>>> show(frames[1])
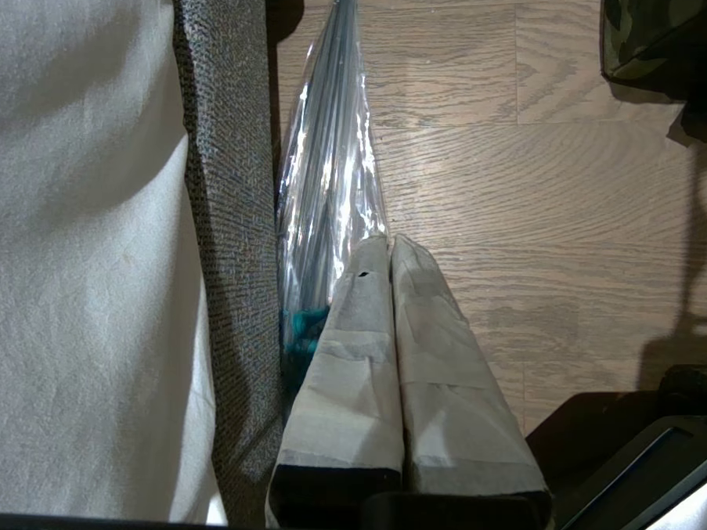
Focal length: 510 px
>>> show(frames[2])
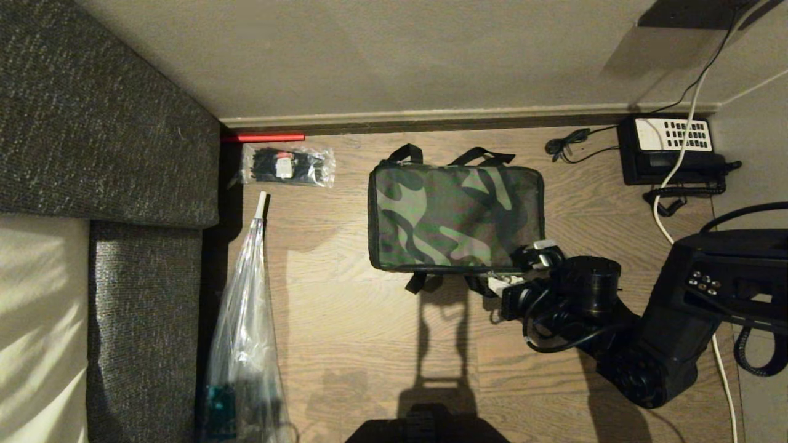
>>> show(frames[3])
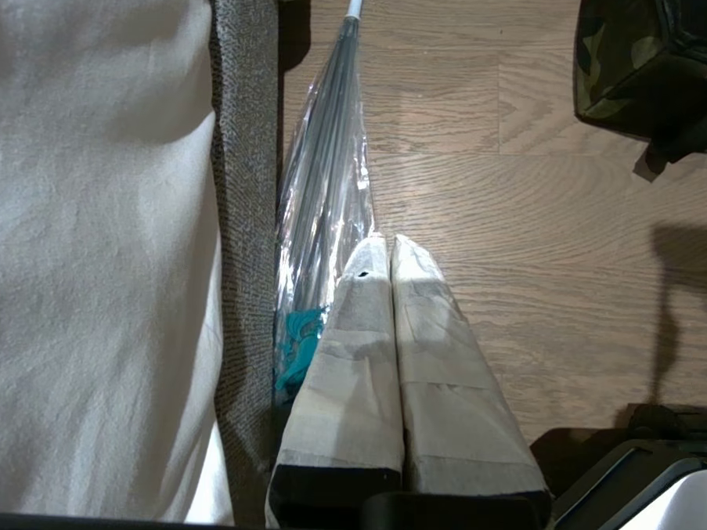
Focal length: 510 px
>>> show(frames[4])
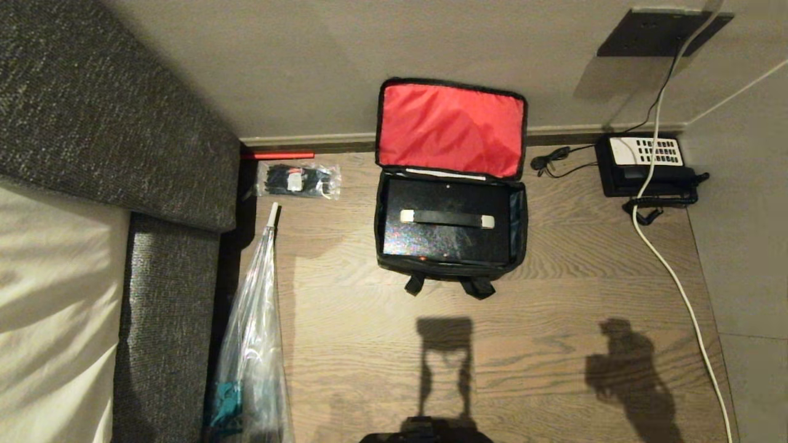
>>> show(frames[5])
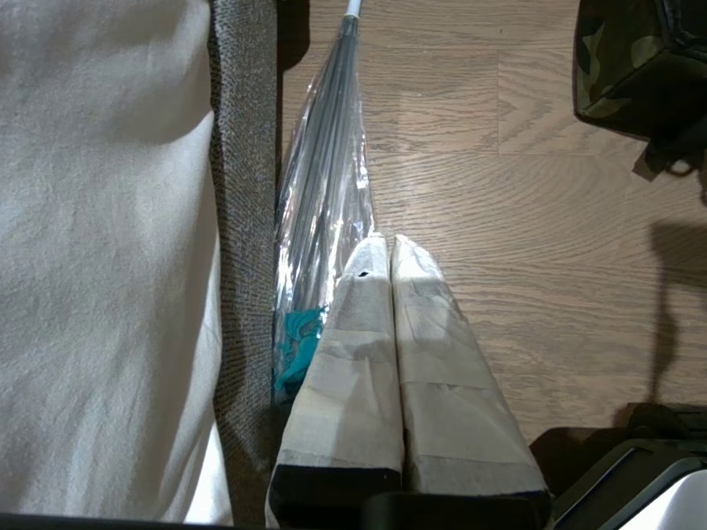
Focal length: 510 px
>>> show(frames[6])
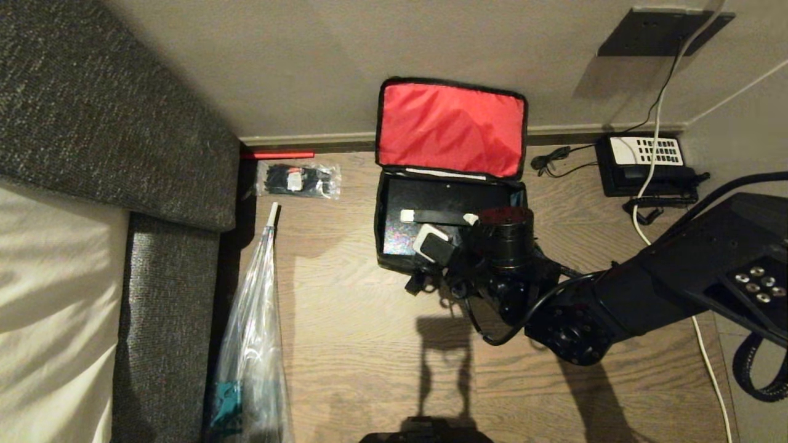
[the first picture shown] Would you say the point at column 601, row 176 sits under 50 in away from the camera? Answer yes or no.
Yes
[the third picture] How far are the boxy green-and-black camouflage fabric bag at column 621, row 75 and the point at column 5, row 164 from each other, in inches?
22.3
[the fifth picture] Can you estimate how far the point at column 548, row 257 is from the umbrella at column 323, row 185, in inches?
10.9
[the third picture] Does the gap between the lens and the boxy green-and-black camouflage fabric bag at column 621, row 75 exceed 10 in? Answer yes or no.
Yes
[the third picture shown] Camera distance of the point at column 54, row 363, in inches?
5.1
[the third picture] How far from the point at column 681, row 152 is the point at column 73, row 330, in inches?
24.5
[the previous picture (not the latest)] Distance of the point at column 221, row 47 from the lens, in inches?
12.0
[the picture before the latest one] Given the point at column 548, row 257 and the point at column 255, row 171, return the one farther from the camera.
point at column 548, row 257
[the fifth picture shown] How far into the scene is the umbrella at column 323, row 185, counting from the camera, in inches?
22.9
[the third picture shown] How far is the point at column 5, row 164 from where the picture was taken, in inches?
4.9
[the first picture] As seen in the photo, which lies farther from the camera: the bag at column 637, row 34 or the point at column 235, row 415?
bag at column 637, row 34
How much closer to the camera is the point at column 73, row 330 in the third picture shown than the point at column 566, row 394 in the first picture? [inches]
16.7
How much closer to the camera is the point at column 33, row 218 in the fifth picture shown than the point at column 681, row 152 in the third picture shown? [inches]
17.1
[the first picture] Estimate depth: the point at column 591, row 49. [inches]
21.8
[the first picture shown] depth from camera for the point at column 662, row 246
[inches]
21.9
